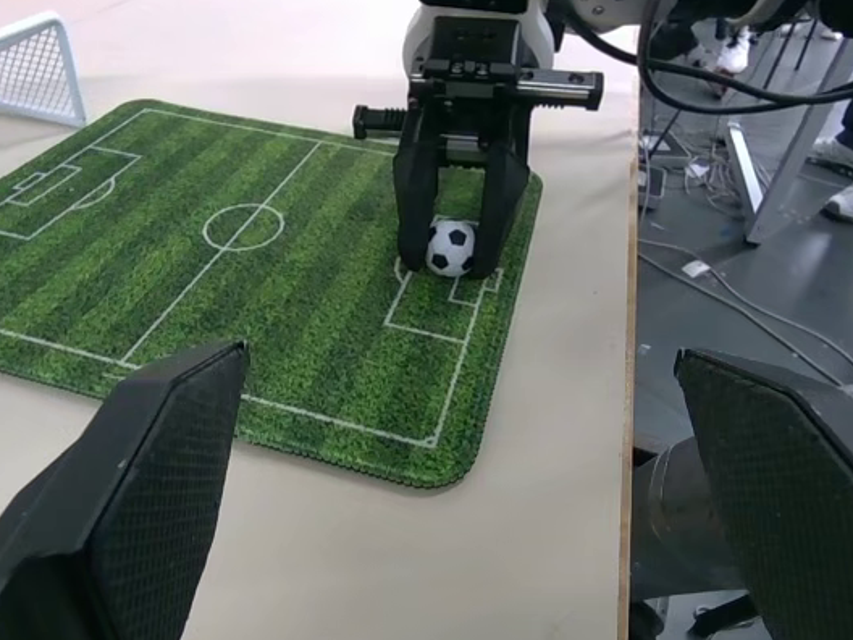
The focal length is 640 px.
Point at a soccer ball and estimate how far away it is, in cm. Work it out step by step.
Position in the image: (453, 236)
Endpoints: (450, 220), (450, 277)
Span in pixels = 277 - 220 = 57 px
True span ≈ 2.1 cm
Depth = focal length · true span / span in pixels = 640 · 2.1 / 57 = 23.6 cm
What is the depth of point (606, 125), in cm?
37.8
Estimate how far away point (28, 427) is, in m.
0.181
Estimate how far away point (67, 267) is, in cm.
23.6
